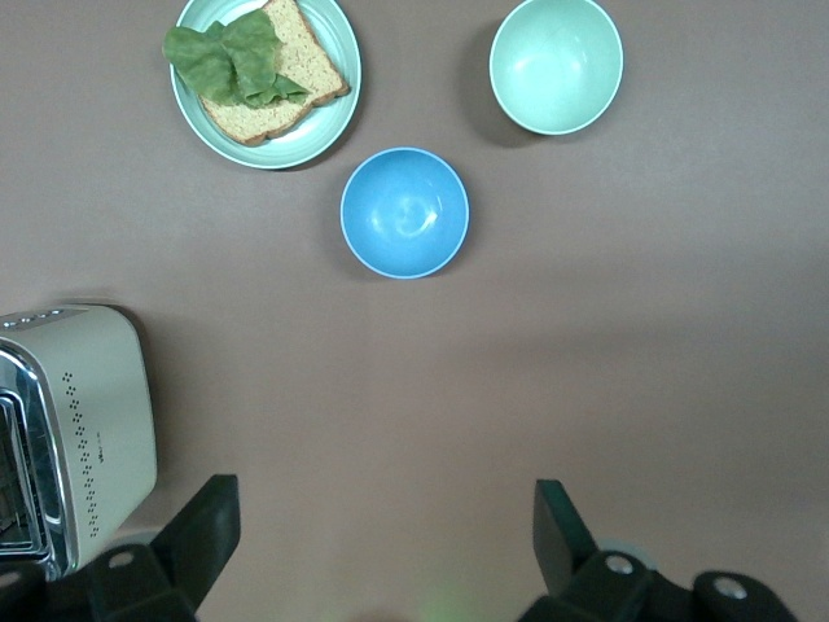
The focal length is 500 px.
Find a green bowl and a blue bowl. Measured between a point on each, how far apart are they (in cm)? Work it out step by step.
Green bowl: at (557, 61), depth ≈ 54.3 cm
Blue bowl: at (404, 207), depth ≈ 57.2 cm
Gap in the image plane ≈ 22.8 cm
Depth gap = 57.2 - 54.3 = 2.9 cm
Distance = √(gap in the image plane² + depth gap²) = √(22.8² + 2.9²) = 23.0 cm
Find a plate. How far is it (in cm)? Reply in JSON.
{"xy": [320, 128], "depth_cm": 55.3}
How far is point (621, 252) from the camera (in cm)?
59.4
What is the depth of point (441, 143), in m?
0.567
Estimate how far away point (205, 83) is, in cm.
51.1
